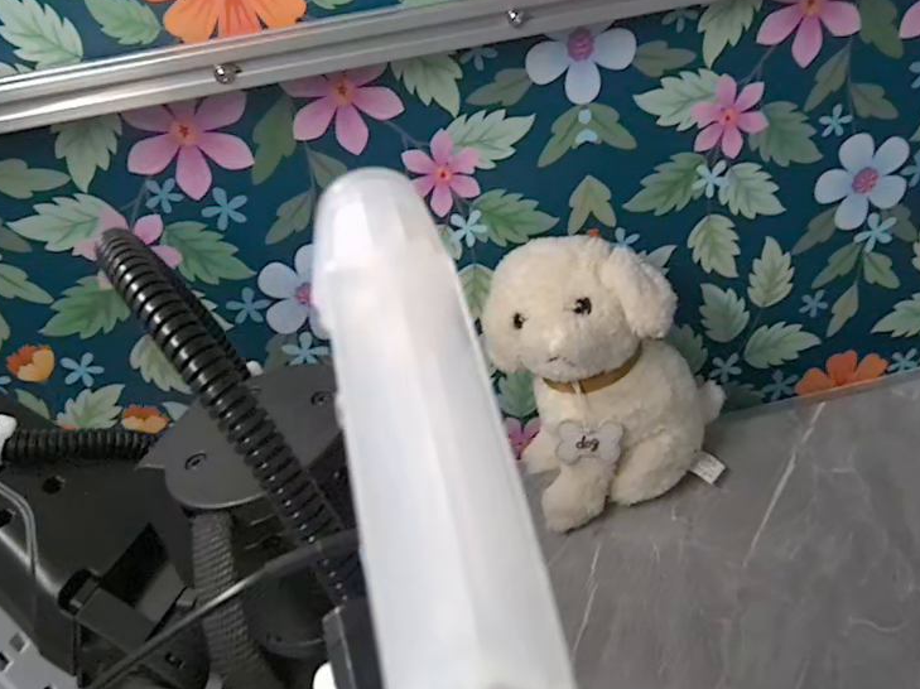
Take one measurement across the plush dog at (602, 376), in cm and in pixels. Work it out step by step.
Actual size ≈ 22.3 cm
Edges: (550, 238), (649, 498)
Size in pixels = sqrt((649 - 550)^2 + (498 - 238)^2) = 278 px
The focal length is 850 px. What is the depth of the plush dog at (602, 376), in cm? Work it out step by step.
Depth = focal length * actual size / size in pixels = 850 * 22.3 / 278 = 68.2 cm
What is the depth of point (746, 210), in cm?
75.1
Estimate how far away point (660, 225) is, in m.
0.75
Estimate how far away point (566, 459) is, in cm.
70.1
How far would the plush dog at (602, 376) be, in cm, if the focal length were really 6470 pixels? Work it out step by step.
Depth = focal length * actual size / size in pixels = 6470 * 22.3 / 278 = 519.0 cm
